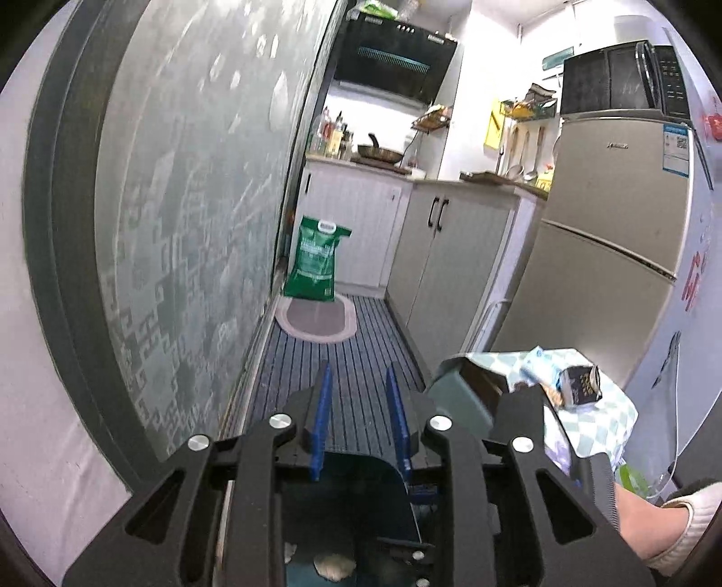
Input: Between the green sack seen at (316, 260) and the striped floor mat seen at (357, 357), which is at greater depth? Tell me briefly.
Output: That's the green sack.
Input: Depth to the blue packet seen at (539, 366), please. Tell me briefly.
Output: It's about 33.1 centimeters away.
Input: Point (365, 289) nearer to the lens than the dark carton seen at (580, 386)?
Output: no
Input: depth from camera for point (551, 309)
Tell me briefly.
Output: I'd estimate 53.0 centimeters.
Input: Of point (432, 469) and point (391, 287), which is a longer way from the camera? Tell me briefly.
Output: Point (391, 287) lies farther out.
